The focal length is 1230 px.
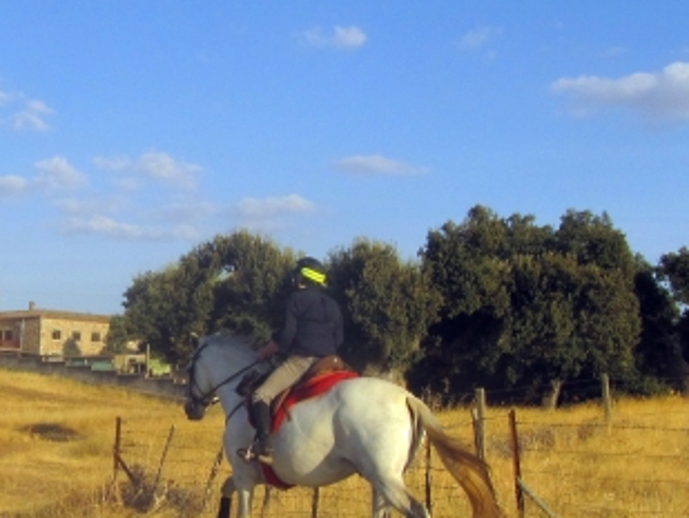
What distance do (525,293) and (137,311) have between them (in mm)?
23448

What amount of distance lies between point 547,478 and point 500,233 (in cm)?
3866

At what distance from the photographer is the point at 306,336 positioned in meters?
10.4

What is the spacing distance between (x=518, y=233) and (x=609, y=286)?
20.9 ft

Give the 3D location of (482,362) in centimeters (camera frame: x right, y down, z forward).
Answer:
(553, 423, 5100)

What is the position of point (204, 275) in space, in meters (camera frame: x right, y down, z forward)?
(-7.44, 0.89, 64.64)

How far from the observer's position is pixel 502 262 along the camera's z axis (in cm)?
5205

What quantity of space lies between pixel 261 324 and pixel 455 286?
12.0 metres

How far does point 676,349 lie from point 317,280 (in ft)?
157

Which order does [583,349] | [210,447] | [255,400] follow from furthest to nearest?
[583,349] > [210,447] > [255,400]

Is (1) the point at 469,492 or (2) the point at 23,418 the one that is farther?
(2) the point at 23,418

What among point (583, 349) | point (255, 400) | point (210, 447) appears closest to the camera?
point (255, 400)

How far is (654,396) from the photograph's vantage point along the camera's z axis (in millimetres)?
48940

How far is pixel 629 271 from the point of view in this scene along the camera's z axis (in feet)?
178

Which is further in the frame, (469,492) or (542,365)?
(542,365)

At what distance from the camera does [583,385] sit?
50.9 meters

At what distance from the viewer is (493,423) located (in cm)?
3026

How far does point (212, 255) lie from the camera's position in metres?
64.8

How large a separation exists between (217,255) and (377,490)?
55.3 metres

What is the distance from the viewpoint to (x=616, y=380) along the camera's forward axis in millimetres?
51127

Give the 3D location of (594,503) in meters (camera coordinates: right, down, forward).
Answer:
(2.78, 2.75, 14.24)

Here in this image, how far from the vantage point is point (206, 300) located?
63.9m
